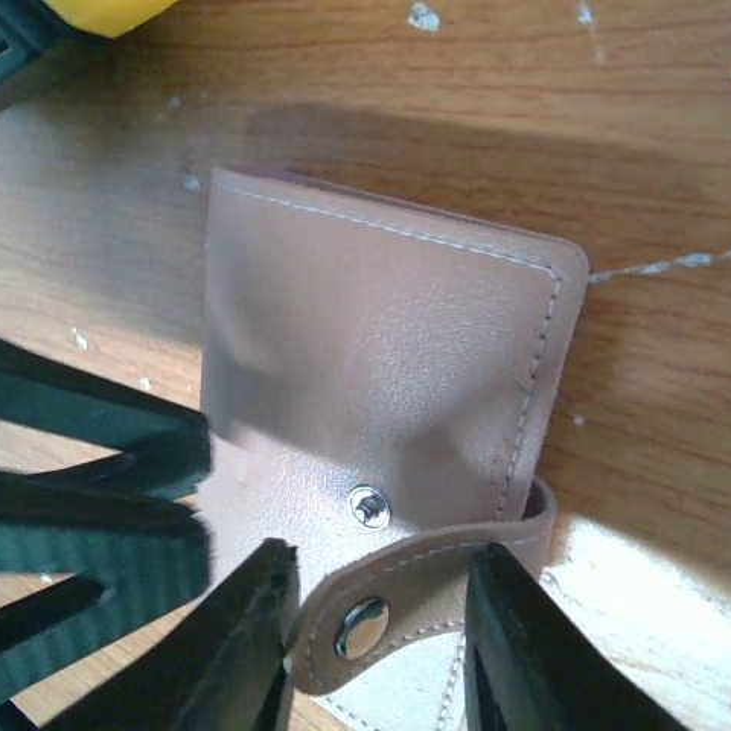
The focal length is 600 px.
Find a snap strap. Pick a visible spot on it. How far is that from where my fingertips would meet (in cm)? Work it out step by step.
Where the fingertips would meet: pixel (389, 565), depth ≈ 9.6 cm
Snap strap: pixel (404, 599), depth ≈ 8.8 cm
Ahead = object depth − fingertip depth = 8.8 − 9.6 = -0.8 cm
Right of the fingertips ≈ 0.2 cm
Down from the fingertips ≈ 0.2 cm
Distance = √(ahead² + right² + down²) = √((-0.8)² + 0.2² + 0.2²) = 0.8 cm
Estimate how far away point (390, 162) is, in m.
0.11
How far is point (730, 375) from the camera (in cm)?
8.8
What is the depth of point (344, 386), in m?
0.10
